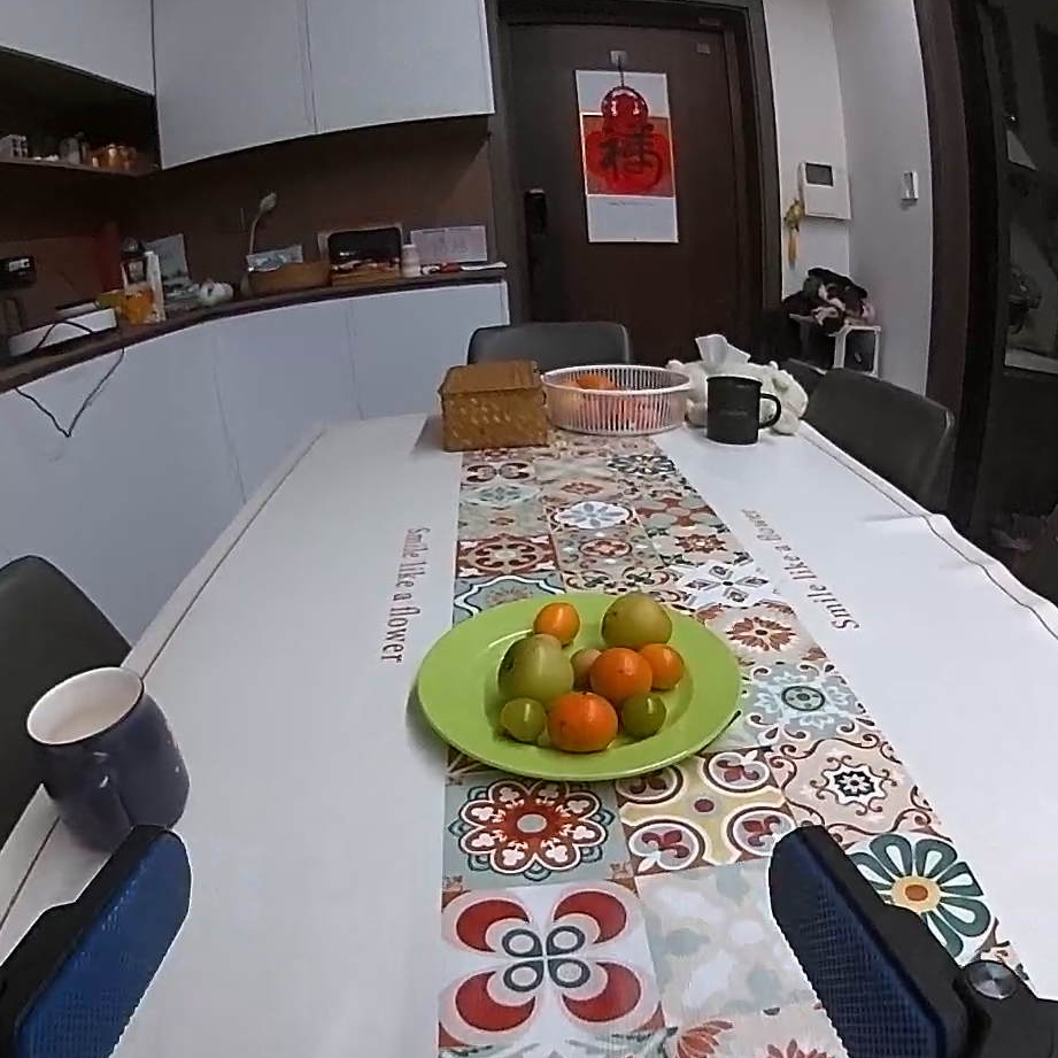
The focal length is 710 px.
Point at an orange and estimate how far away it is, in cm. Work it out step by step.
Location: (582, 718)
Edge pixels: (547, 722), (618, 722)
Apparent size = 618 - 547 = 71 px
Real size ~ 4.2 cm
Distance = focal length * real size / apparent size = 710 * 4.2 / 71 = 42.0 cm
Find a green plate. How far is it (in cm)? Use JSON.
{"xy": [460, 695], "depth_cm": 47.2}
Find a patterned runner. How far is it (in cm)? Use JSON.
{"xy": [569, 954], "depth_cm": 30.4}
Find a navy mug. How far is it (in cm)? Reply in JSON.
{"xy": [106, 758], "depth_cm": 34.1}
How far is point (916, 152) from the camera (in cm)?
141.7
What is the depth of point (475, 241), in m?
2.018
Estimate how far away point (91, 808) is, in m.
0.329
